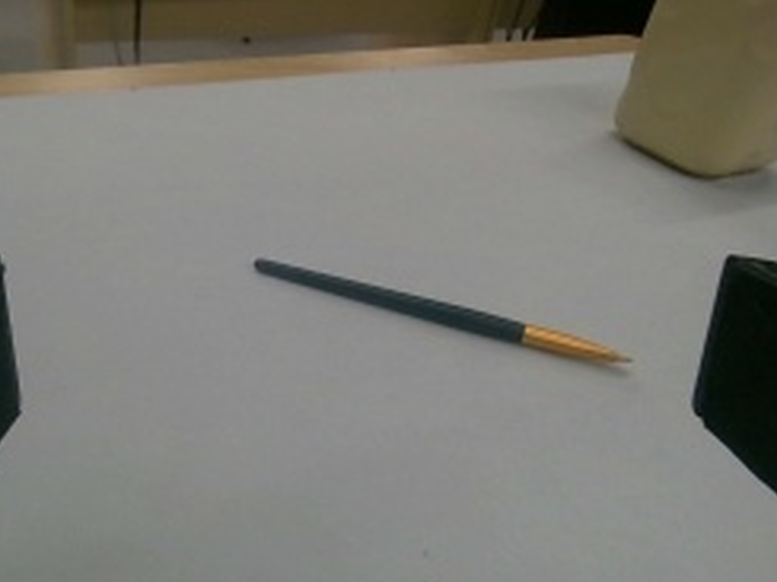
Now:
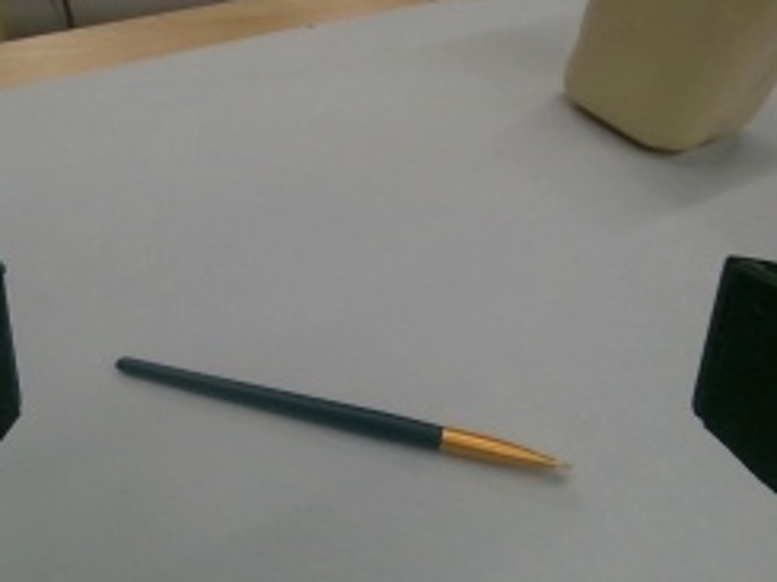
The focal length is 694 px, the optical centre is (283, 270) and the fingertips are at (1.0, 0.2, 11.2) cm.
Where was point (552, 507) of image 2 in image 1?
[618, 389]
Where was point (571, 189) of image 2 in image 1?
[622, 195]
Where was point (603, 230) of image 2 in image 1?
[651, 224]
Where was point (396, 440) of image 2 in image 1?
[484, 335]
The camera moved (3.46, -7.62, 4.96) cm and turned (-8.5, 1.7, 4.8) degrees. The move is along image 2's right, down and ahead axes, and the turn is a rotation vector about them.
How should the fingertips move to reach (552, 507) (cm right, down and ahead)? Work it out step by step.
In image 1: (618, 389)
Lens distortion: small
With the camera's turn undone = (618, 389) rotated by (8.5, -1.7, -4.8) degrees = (594, 257)
Disparity in y = 257 - 507 = -250 px
Pixels from centre = 257 - 270 = -13 px
Depth = (focal length * move down - pixels from centre * move ahead) / disparity = (694 * (-7.62) - (-13) * 4.96) / (-250) = (-5288.28 - (-64.48)) / (-250) = -5223.8 / (-250) = 20.9 cm
Right of the camera = (x - centre x) * depth / focal length = (552 - 283) * 20.9 / 694 = 8.1 cm
Down from the camera = (y - centre y) * depth / focal length = (507 - 270) * 20.9 / 694 = 7.1 cm
From the fingertips = (right, down, depth) - fingertips = (8.1, 7.1, 20.9) - (1.0, 0.2, 11.2) = (7.1, 6.9, 9.7) cm
Between the fingers? no
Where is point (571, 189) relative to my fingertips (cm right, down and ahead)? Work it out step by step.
In image 1: (622, 195)
Lens distortion: small
With the camera's turn undone = (622, 195) rotated by (8.5, -1.7, -4.8) degrees = (595, 62)
Disparity in y = 62 - 189 = -127 px
Pixels from centre = 62 - 270 = -208 px
Depth = (focal length * move down - pixels from centre * move ahead) / disparity = (694 * (-7.62) - (-208) * 4.96) / (-127) = (-5288.28 - (-1031.68)) / (-127) = -4256.6 / (-127) = 33.5 cm
Right of the camera = (x - centre x) * depth / focal length = (571 - 283) * 33.5 / 694 = 13.9 cm
Down from the camera = (y - centre y) * depth / focal length = (189 - 270) * 33.5 / 694 = -3.9 cm
From the fingertips = (right, down, depth) - fingertips = (13.9, -3.9, 33.5) - (1.0, 0.2, 11.2) = (12.9, -4.1, 22.3) cm
Between the fingers? no
